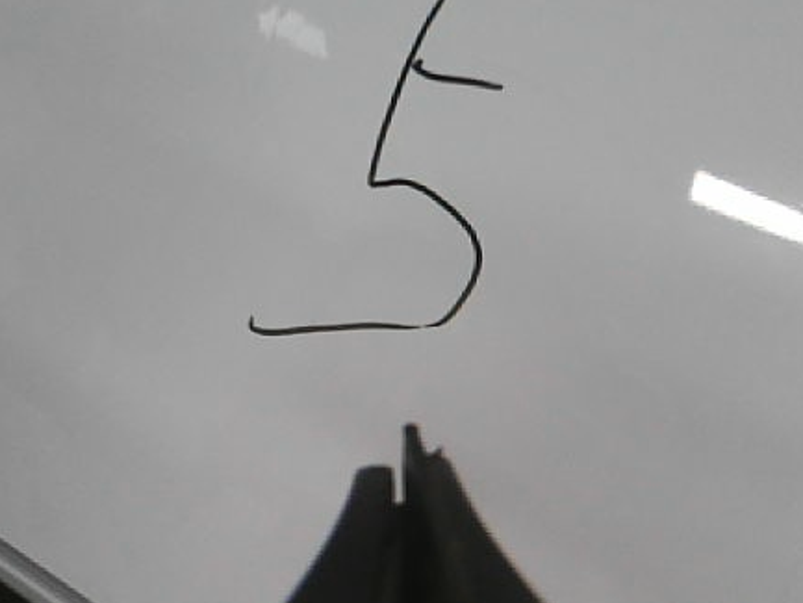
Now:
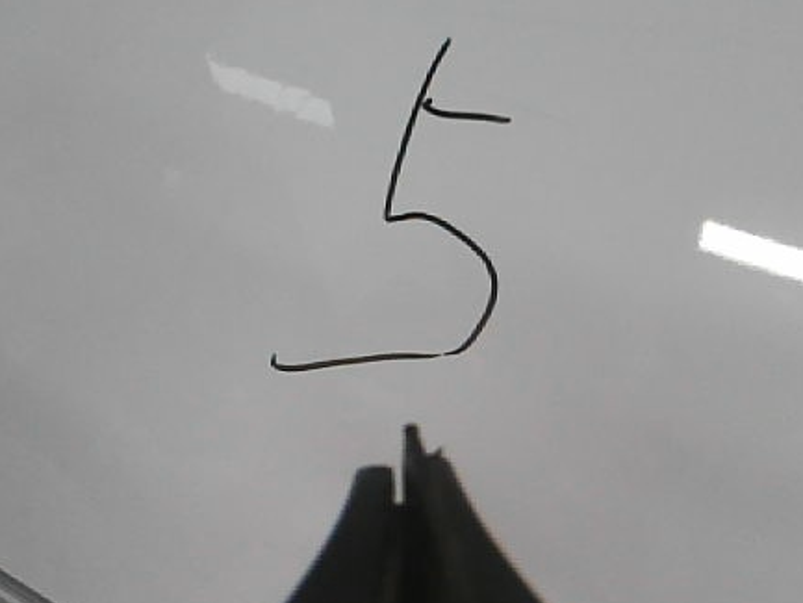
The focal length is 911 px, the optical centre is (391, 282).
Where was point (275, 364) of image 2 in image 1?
[253, 327]
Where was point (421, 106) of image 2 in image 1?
[411, 67]
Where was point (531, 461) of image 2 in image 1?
[508, 436]
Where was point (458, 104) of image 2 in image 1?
[450, 67]
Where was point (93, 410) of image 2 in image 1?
[66, 365]
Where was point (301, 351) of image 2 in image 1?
[280, 315]
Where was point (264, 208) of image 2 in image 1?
[245, 166]
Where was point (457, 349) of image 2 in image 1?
[437, 322]
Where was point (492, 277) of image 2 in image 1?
[476, 249]
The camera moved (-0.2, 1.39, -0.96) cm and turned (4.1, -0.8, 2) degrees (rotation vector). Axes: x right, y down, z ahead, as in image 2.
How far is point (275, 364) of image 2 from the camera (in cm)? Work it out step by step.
Same point in image 1: (253, 327)
Lens distortion: small
With the camera's turn undone = (253, 327) rotated by (-4.1, 0.8, -2) degrees = (268, 397)
Disparity in y = 397 − 364 = 33 px
Pixels from centre = 397 − 282 = 115 px
Depth = (focal length × move down − pixels from centre × move ahead) ÷ disparity = (911 × 1.39 − 115 × (-0.96)) ÷ 33 = (1266.29 − (-110.4)) ÷ 33 = 1376.69 ÷ 33 = 41.7 cm
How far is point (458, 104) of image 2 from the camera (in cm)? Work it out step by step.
Same point in image 1: (450, 67)
Lens distortion: small
With the camera's turn undone = (450, 67) rotated by (-4.1, 0.8, -2) degrees = (456, 133)
Disparity in y = 133 − 104 = 29 px
Pixels from centre = 133 − 282 = -149 px
Depth = (focal length × move down − pixels from centre × move ahead) ÷ disparity = (911 × 1.39 − (-149) × (-0.96)) ÷ 29 = (1266.29 − 143.04) ÷ 29 = 1123.25 ÷ 29 = 38.7 cm
